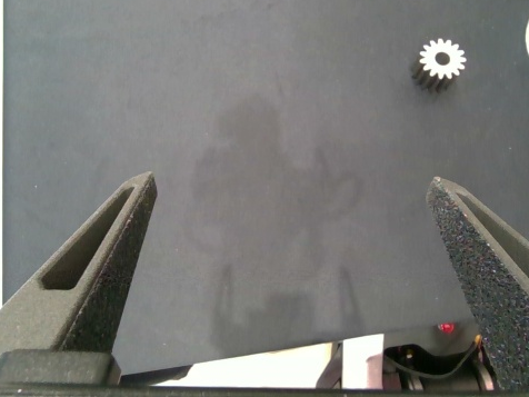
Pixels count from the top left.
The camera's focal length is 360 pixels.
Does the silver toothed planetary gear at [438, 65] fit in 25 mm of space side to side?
no
